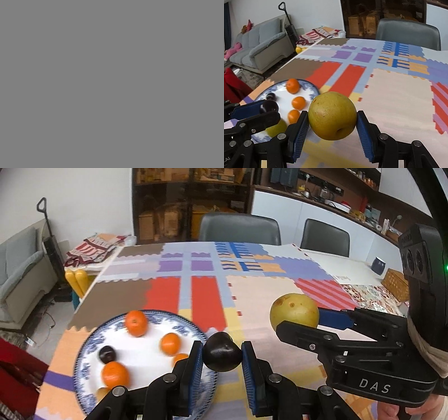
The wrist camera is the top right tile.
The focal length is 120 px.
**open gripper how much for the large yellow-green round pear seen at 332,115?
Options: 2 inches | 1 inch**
2 inches

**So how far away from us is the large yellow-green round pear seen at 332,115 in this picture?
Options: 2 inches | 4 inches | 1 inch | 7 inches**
4 inches

